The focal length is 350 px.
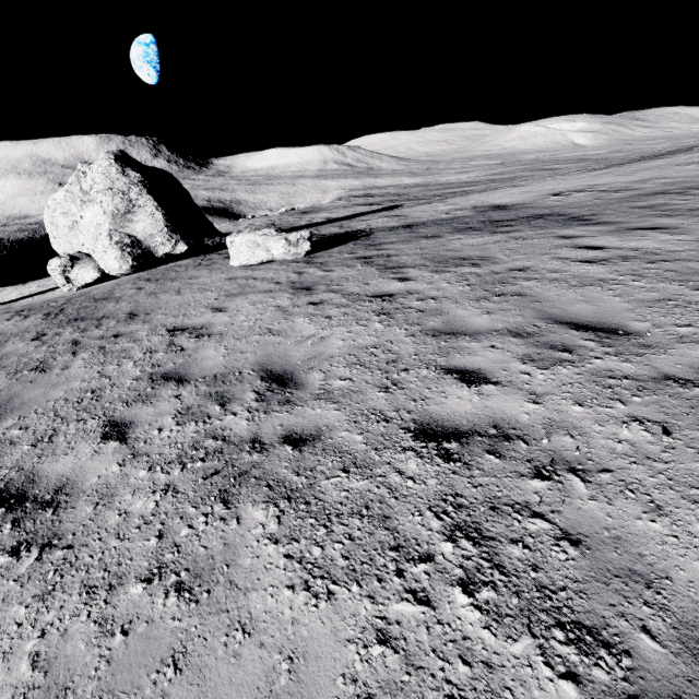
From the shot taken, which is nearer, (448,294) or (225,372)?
(225,372)

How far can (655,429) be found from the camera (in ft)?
9.39

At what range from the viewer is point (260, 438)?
3541 millimetres

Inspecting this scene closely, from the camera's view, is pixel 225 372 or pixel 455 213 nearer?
pixel 225 372

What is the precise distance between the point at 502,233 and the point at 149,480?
1063 centimetres

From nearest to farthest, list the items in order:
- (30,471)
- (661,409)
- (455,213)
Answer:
(661,409)
(30,471)
(455,213)

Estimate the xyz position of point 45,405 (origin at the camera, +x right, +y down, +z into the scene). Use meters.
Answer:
(-4.27, 0.79, 4.91)

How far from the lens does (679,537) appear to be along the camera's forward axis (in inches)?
83.0

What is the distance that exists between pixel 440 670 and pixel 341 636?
53 centimetres

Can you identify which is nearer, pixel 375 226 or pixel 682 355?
pixel 682 355

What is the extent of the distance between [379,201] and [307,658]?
185 feet

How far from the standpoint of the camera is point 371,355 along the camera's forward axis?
4.76 m

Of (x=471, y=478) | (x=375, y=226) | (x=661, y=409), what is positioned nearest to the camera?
(x=471, y=478)

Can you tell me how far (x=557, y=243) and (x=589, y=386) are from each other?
244 inches

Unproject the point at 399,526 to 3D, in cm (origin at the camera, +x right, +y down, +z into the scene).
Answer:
(35, 124, 244)

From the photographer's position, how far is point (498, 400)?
3.50m

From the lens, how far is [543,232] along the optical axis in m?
9.59

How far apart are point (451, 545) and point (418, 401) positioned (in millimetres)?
1596

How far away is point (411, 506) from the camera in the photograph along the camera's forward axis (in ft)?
8.45

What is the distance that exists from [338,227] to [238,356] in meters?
16.4

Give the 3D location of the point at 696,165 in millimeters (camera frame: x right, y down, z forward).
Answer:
(14681, -7791, 14797)

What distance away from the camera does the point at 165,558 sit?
8.18 ft

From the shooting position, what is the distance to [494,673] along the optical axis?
1689 millimetres
